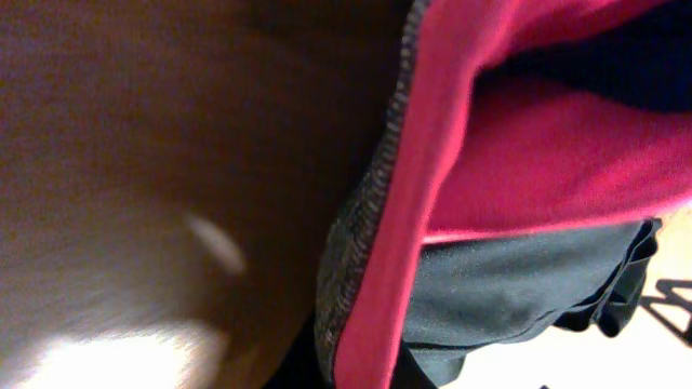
Input: distance from camera to the spot at pixel 300,90? (in m)
Output: 0.064
Input: For this image, determine the depth of the spot at pixel 354,113. (in m)
Output: 0.074
Input: What distance separates the spot at pixel 376,98 from the camera? (in m)
Output: 0.076
Input: What's the range from the camera to the spot at pixel 93,306? (in m)
Output: 0.060
Input: Which is nearer to the camera, would you say: the spot at pixel 366,108 or the spot at pixel 65,36?
Output: spot at pixel 65,36
Input: i need the depth for the spot at pixel 363,314
(in m)
Output: 0.070
Input: Measure the spot at pixel 65,36 to the spot at pixel 366,108, straight line. (in m)
Output: 0.051
